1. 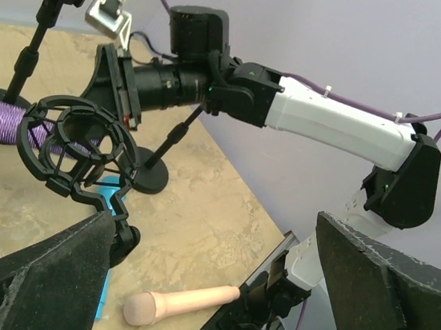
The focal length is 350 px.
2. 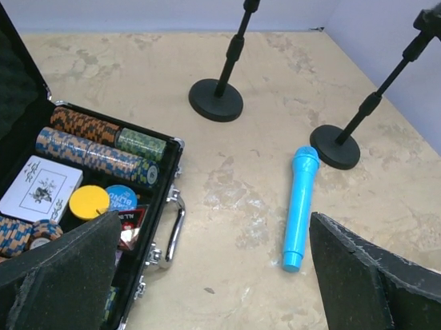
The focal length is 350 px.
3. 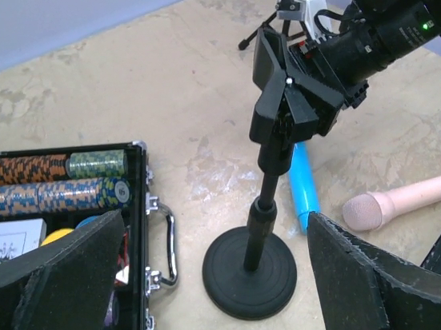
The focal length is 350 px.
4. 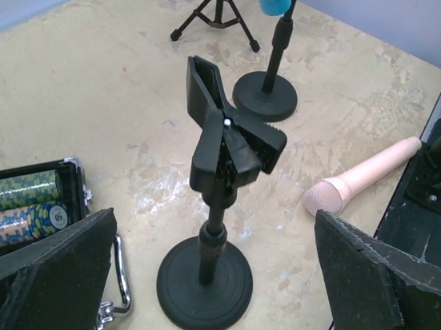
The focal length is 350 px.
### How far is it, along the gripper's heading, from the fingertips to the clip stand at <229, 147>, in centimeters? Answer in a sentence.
Moving straight along its axis, the tool tip reaches the level of the clip stand at <229, 147> after 4 centimetres.

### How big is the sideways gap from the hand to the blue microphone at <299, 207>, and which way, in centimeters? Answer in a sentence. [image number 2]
The lateral offset of the blue microphone at <299, 207> from the gripper fingertips is 11 centimetres right.

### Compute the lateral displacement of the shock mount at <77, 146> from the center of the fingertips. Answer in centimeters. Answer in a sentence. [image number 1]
The arm's lateral step to align the jaws with the shock mount at <77, 146> is 11 centimetres left.

